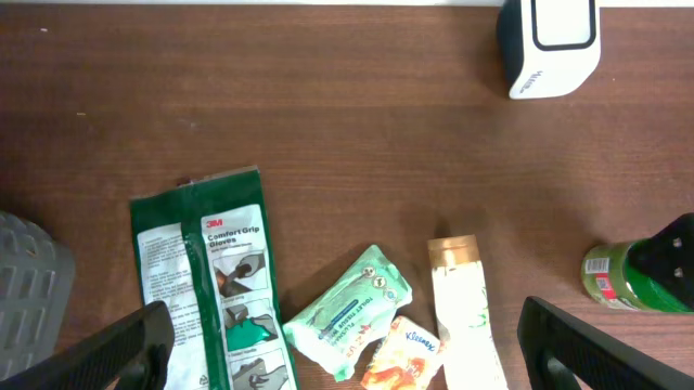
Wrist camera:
[request] Say whether the orange packet located at (406, 363) is left of the gripper. Return JSON.
[reply] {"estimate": false}
[request] if the hand moves 40cm straight ahead, does it still fall short of the orange packet located at (406, 363)
Return JSON.
[reply] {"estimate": false}
[request] Please tell me if, in the camera image, the end effector must shift up or down to be aimed at the orange packet located at (406, 363). Return JSON.
[reply] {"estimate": "down"}
